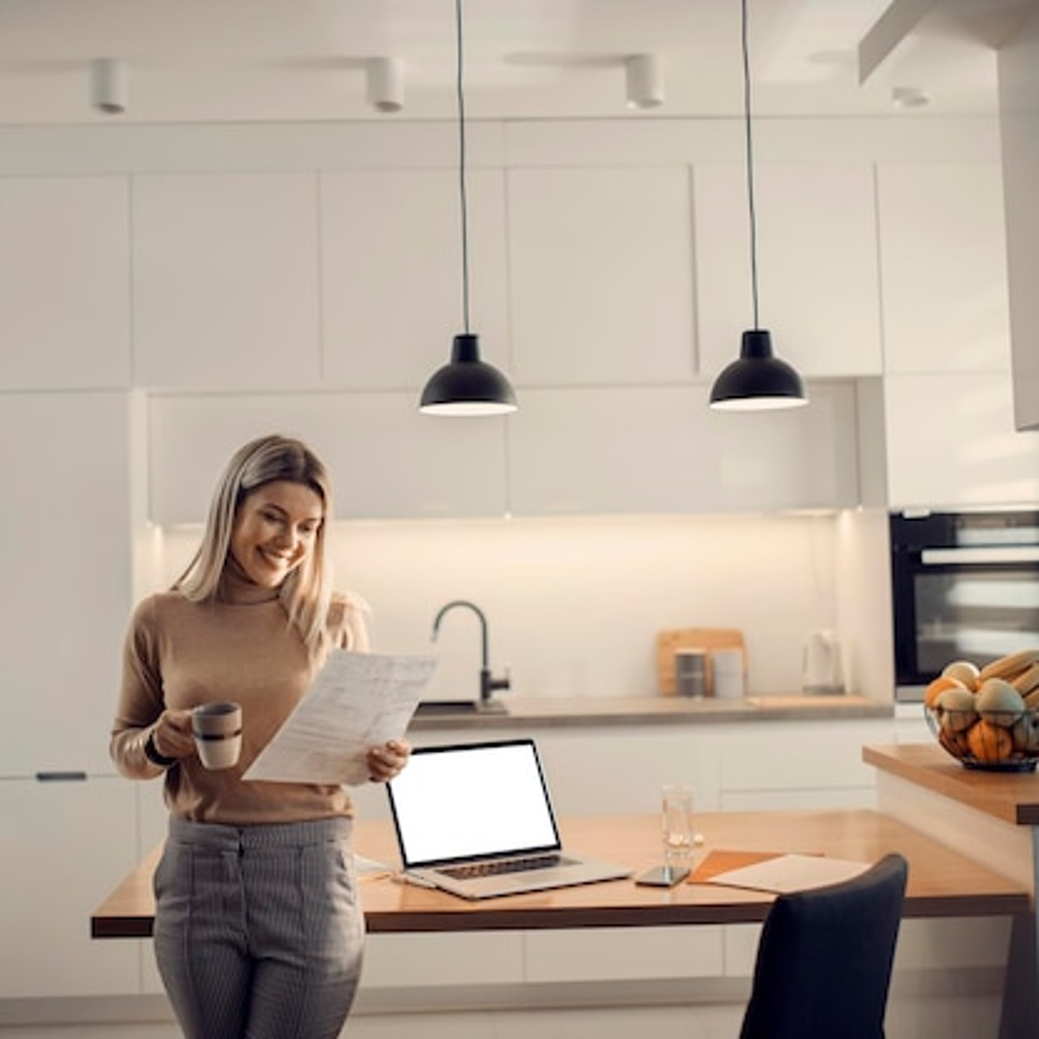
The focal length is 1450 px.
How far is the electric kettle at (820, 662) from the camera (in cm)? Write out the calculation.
Edge pixels: (824, 629), (824, 694)
Real size ≈ 22.2 cm
Size in pixels = 694 - 629 = 65 px
Depth = focal length · real size / size in pixels = 1450 · 22.2 / 65 = 495.2 cm
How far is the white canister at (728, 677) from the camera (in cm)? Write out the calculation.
Edge pixels: (728, 648), (730, 700)
Real size ≈ 17.5 cm
Size in pixels = √((730 - 728)² + (700 - 648)²) = 52 px
Depth = focal length · real size / size in pixels = 1450 · 17.5 / 52 = 488.0 cm
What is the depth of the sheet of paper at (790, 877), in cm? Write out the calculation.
Edge pixels: (719, 885), (862, 861)
Real size ≈ 25.9 cm
Size in pixels = √((862 - 719)² + (885 - 861)²) = 145 px
Depth = focal length · real size / size in pixels = 1450 · 25.9 / 145 = 259.0 cm
